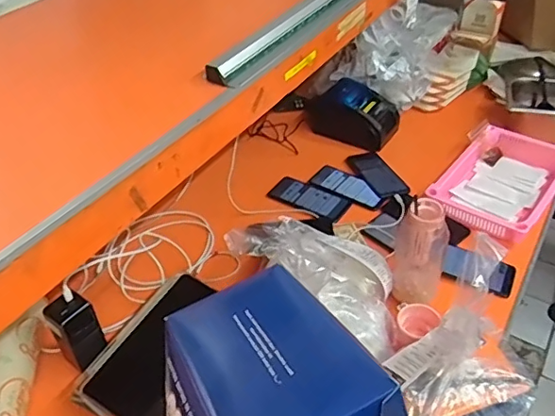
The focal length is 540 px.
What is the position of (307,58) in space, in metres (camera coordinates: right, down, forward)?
(0.044, -0.217, 0.789)

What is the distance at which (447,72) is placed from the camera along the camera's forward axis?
1346 mm

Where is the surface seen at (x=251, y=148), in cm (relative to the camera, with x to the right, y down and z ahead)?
(-5.8, -13.5, 122.9)

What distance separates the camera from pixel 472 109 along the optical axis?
4.576 feet

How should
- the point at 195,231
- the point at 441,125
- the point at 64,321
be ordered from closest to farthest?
1. the point at 64,321
2. the point at 195,231
3. the point at 441,125

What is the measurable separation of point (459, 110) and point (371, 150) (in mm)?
290

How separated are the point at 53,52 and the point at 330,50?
0.494m

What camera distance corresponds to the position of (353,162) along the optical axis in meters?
1.218

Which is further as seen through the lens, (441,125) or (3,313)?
(441,125)

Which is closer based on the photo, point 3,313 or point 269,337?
point 269,337

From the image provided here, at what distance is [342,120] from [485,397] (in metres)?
0.726

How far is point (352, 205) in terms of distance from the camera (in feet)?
3.658

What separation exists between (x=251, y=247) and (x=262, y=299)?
0.433 metres

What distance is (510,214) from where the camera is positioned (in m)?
1.073

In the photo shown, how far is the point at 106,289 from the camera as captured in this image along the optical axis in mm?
939

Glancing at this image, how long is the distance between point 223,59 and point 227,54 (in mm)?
13

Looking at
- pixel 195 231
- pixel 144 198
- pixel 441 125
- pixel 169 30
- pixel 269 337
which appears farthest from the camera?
pixel 441 125

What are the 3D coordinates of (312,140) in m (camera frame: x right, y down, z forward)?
(0.087, -0.165, 1.312)

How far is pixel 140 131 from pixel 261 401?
2.587 ft

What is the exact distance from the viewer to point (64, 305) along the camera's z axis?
2.538 ft

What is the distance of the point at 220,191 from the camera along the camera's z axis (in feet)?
3.789

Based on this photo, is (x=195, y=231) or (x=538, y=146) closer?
(x=195, y=231)

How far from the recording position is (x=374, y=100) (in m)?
1.288
